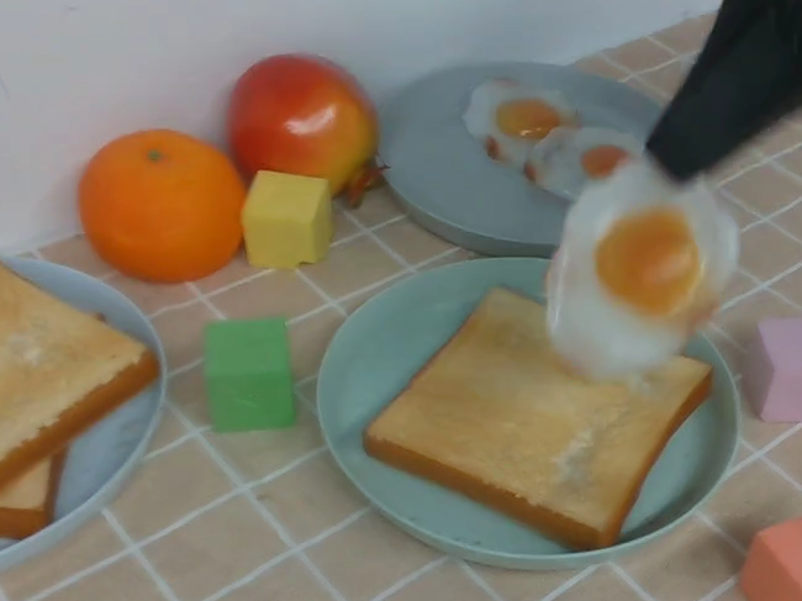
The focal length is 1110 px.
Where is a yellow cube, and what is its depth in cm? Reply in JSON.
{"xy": [290, 199], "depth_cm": 55.9}
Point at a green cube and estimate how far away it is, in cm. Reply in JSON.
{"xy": [246, 359], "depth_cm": 48.3}
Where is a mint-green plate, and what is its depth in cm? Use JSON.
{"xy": [389, 338], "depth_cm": 54.7}
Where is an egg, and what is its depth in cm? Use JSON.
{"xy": [515, 112], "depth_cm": 66.8}
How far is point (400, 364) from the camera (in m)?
0.538
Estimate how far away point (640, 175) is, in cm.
42.1
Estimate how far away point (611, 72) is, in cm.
75.7
